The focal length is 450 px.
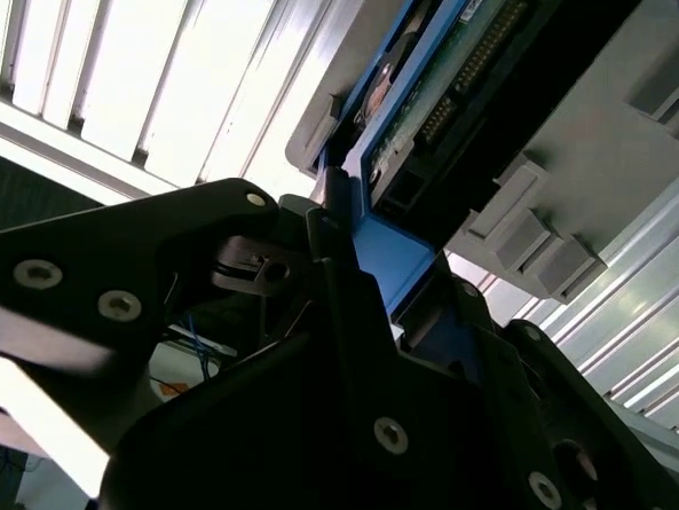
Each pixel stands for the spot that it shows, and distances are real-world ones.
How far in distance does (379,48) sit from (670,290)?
0.261 meters

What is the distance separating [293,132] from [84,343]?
0.704 ft

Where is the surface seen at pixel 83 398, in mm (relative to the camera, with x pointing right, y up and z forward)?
(-37, -21, 65)

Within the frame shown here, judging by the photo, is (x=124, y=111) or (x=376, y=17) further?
(x=124, y=111)

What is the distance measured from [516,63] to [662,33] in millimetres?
191

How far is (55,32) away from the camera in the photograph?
238 millimetres

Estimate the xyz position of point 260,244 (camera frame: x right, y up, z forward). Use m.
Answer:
(-0.018, 0.002, 0.102)

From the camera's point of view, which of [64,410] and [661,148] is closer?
[64,410]

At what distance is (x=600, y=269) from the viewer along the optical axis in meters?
0.274

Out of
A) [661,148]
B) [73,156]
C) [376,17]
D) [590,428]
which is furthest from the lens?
[73,156]

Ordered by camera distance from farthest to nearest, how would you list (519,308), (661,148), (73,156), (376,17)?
(519,308) > (73,156) > (661,148) > (376,17)

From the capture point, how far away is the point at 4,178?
1.192 meters

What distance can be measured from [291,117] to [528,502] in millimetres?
233

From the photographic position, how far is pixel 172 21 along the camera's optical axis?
0.234m

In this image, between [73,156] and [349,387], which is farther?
[73,156]

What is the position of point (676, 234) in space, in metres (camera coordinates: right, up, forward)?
(0.217, 0.013, 0.290)

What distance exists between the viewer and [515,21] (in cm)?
9.5

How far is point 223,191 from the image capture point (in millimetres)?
104

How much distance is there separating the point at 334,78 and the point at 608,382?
0.318 meters

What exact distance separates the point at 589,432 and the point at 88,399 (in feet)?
0.319

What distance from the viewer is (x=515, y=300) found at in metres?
0.323

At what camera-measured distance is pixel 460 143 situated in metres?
0.108

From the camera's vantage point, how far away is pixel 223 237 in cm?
9.8
